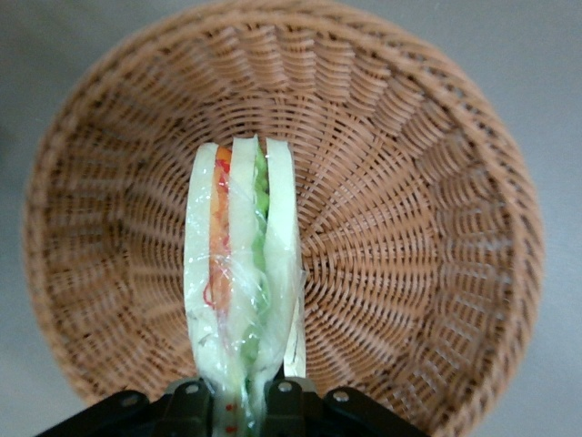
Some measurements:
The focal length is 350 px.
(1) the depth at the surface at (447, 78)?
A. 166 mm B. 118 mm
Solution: A
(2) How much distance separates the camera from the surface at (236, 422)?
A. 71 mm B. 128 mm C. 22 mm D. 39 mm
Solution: B
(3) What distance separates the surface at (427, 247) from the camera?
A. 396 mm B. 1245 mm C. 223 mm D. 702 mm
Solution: C
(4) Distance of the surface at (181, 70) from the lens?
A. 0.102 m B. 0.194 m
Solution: B
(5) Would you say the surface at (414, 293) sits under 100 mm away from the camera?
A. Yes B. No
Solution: B
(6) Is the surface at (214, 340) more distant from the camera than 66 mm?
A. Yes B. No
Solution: A
